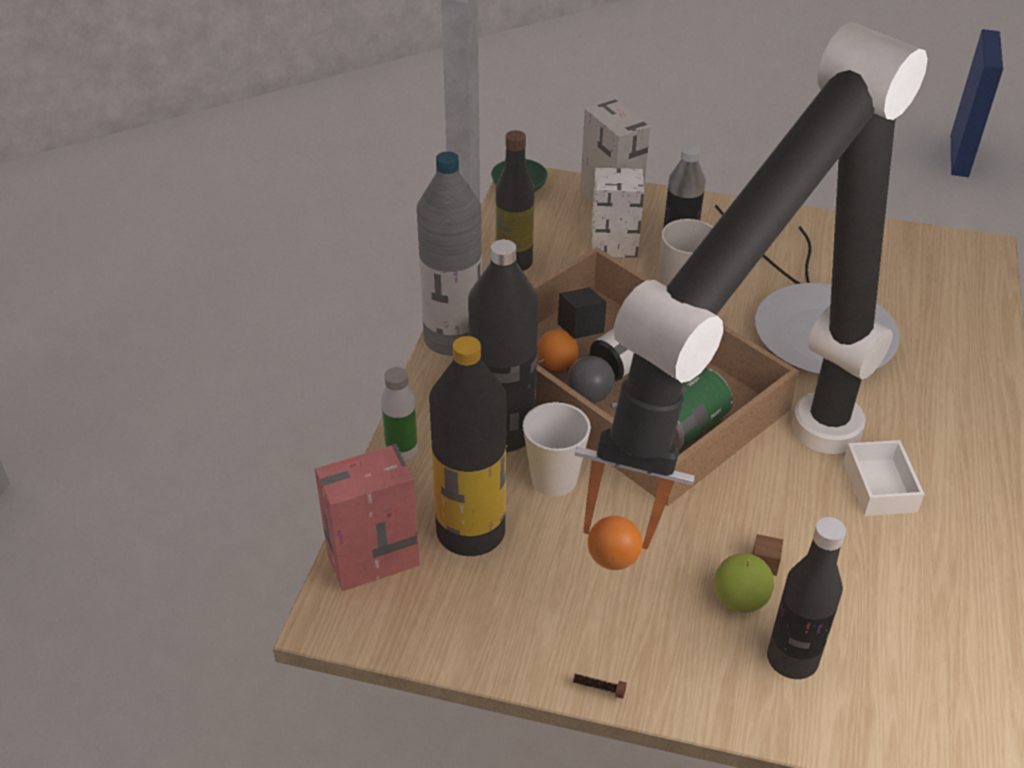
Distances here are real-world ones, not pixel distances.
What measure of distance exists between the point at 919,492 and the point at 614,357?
440 millimetres

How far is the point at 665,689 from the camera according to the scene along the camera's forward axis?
1.36m

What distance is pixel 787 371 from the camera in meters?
1.65

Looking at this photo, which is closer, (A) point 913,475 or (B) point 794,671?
(B) point 794,671

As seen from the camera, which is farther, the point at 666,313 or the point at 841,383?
the point at 841,383

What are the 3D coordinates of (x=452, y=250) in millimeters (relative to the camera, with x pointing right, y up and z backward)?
(-81, 181, -1637)

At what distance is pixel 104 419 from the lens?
112.93 inches

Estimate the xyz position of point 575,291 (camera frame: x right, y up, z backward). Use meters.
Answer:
(0.091, 0.132, -1.725)

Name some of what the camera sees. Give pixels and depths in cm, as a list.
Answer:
- bottle [448, 253]: 164.1 cm
- bolt [602, 685]: 135.1 cm

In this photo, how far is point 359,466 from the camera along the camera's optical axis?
1391 millimetres

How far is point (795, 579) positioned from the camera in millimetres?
1288

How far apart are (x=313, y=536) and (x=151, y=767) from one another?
0.59 m

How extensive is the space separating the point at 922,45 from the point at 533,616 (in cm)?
347.2

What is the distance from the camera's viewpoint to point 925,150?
3.75 meters

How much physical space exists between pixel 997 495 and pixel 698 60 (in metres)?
2.87

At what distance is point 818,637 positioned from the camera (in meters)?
1.32

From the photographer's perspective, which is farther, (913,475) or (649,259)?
(649,259)

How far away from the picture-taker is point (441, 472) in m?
1.41
